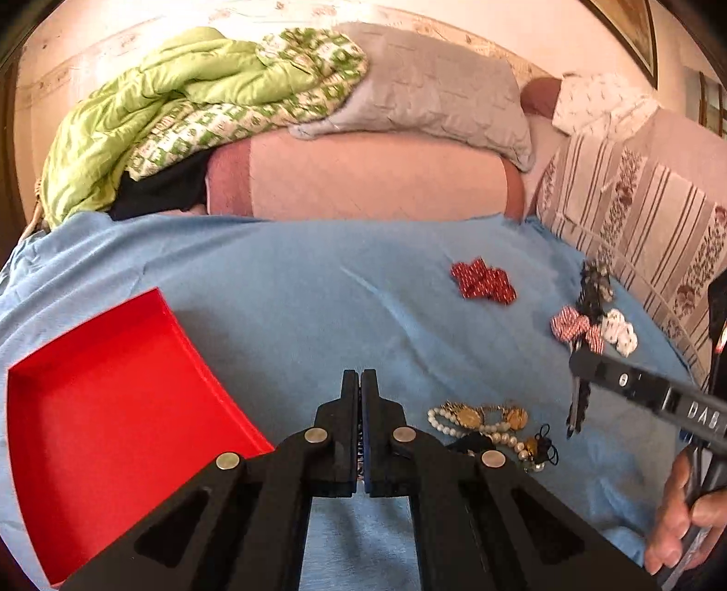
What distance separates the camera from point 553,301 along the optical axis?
391mm

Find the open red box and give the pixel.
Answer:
[108, 411]

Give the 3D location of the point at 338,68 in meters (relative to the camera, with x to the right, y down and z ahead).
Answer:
(-0.049, -0.469, 0.446)

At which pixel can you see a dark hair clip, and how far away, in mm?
(595, 283), 401 mm

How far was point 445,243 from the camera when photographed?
50.5cm

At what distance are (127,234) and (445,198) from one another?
0.662m

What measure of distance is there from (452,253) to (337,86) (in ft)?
1.330

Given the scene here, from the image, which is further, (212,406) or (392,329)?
(392,329)

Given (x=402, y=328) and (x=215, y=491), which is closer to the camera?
(x=215, y=491)

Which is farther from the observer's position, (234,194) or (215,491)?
(234,194)

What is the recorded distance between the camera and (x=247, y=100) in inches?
16.75

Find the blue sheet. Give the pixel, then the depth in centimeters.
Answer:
[293, 296], 33.0 centimeters

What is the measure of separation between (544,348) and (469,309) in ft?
0.377

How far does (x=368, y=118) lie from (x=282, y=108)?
0.177m

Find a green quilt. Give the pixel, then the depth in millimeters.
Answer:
[177,111], 418 millimeters

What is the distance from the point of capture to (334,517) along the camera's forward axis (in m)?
0.145

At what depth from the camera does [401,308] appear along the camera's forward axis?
33.7cm

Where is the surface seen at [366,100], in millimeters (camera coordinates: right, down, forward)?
(6, -396, 477)

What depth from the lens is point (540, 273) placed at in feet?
1.496

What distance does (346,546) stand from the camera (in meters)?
0.127

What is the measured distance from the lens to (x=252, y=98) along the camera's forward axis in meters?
0.422
